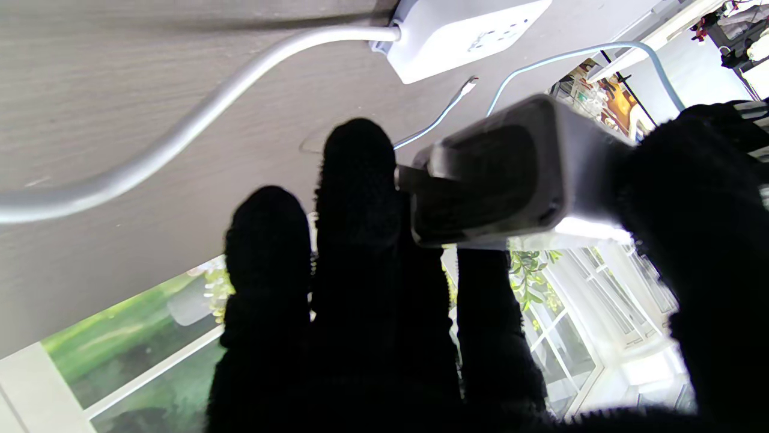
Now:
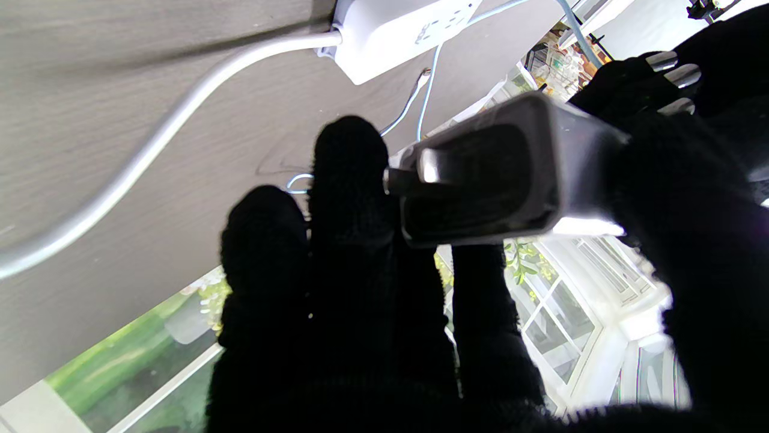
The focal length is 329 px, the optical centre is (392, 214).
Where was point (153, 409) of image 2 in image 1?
[143, 387]
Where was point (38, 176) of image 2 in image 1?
[85, 129]
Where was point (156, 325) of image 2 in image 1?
[158, 302]
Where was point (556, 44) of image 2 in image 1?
[582, 78]
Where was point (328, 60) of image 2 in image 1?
[380, 56]
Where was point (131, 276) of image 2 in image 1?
[146, 248]
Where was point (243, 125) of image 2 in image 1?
[285, 110]
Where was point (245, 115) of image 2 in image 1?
[290, 100]
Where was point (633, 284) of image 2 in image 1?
[639, 327]
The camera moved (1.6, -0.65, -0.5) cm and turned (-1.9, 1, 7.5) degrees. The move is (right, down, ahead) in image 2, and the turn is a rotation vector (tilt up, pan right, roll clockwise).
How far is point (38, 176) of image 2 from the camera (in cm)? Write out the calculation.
Match in image 1: (85, 129)
Lens distortion: too large to triangulate
Depth ≈ 13.2 cm
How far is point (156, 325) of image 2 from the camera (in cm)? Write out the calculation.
Match in image 1: (158, 302)
Lens distortion: small
With the camera's turn undone = (158, 302) rotated by (1.9, -1, -7.5) degrees = (165, 322)
Parallax in x = 165 - 156 = 9 px, too small to triangulate
Depth ≈ 42.9 cm
